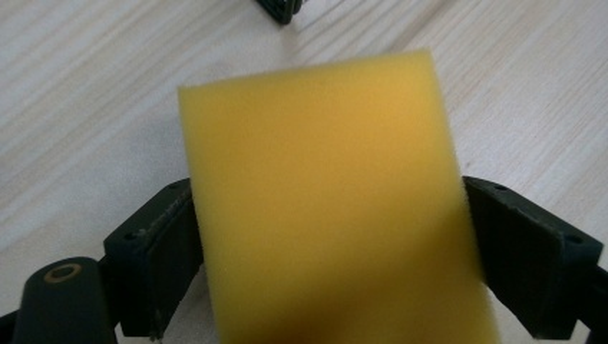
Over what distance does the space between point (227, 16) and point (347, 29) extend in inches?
1.74

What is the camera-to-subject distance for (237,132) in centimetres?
7.0

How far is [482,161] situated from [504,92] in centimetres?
2.9

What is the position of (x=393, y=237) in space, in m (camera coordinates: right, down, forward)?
(0.021, 0.015, 0.071)

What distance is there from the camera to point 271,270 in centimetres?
6.8

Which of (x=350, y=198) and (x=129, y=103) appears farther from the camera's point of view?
(x=129, y=103)

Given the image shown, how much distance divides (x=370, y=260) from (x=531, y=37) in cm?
11.6

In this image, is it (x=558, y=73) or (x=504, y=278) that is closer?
(x=504, y=278)

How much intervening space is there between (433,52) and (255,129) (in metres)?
0.084

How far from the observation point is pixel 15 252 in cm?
9.9

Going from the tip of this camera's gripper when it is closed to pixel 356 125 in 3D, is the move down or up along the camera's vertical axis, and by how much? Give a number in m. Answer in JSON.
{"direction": "up", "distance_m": 0.018}

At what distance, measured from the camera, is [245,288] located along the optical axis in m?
0.068

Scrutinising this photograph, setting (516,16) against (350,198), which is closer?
(350,198)

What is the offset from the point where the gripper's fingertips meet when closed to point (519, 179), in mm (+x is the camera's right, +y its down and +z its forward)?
(72, -5, 3)

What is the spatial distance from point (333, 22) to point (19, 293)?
140 millimetres

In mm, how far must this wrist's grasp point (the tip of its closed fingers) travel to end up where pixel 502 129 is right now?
70

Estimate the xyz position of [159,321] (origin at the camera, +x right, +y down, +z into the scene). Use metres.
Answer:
(-0.031, 0.032, 0.066)

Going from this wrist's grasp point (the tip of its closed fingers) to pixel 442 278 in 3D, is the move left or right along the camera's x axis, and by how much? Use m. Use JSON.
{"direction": "right", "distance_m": 0.023}

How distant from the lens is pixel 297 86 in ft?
0.276

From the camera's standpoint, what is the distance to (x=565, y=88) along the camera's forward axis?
12.1cm

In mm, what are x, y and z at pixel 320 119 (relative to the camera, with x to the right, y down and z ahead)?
(4, -13, 75)

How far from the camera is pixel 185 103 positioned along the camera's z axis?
7.1 cm

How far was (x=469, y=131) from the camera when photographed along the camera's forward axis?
0.116 meters

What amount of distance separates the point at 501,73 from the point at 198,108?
0.114 meters

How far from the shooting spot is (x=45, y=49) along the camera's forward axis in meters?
0.105
